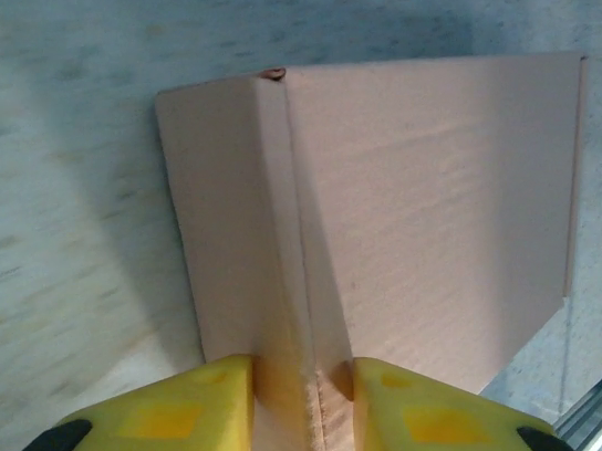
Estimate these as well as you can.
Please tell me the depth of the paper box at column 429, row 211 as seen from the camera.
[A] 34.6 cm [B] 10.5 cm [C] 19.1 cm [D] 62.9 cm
B
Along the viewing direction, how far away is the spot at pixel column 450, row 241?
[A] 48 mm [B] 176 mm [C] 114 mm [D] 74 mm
C
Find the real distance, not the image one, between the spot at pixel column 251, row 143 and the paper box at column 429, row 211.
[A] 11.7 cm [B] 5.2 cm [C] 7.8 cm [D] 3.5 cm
B
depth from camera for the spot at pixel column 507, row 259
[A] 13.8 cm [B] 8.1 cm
A
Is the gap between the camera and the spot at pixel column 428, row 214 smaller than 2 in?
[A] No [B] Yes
A
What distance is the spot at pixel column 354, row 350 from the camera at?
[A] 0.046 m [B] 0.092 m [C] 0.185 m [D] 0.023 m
B
